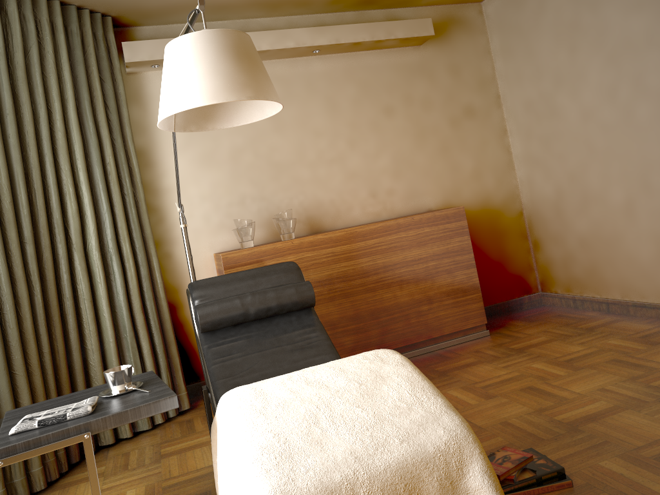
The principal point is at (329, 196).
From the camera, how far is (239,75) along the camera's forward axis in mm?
1885

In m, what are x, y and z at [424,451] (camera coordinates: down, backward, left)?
(0.65, -1.45, -0.24)

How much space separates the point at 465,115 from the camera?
14.7 feet

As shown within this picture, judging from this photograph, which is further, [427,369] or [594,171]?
[594,171]

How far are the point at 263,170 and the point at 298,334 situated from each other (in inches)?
62.3

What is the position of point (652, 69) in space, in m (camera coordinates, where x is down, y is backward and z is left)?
(-0.72, -3.25, -1.84)

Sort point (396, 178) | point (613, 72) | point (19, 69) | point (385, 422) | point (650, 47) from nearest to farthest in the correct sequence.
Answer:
point (385, 422) → point (19, 69) → point (650, 47) → point (613, 72) → point (396, 178)

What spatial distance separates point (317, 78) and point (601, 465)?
3.01 m

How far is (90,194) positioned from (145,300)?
0.69 m

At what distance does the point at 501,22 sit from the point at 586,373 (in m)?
2.76

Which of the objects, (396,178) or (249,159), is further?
(396,178)

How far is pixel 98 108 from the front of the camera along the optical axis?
333 cm

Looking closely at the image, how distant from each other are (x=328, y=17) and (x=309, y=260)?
6.07ft

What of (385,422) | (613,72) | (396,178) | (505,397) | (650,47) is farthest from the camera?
(396,178)

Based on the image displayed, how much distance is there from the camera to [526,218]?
4.53m

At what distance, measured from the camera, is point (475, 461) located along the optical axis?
56.9 inches

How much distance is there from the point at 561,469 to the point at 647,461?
294 mm

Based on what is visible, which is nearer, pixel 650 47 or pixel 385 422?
pixel 385 422

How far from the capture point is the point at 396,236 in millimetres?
3725

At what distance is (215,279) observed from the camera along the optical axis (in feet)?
9.37

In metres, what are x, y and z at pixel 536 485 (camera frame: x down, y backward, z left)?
(0.92, -1.81, -0.66)

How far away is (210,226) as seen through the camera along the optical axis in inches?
150

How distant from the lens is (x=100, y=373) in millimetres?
3044
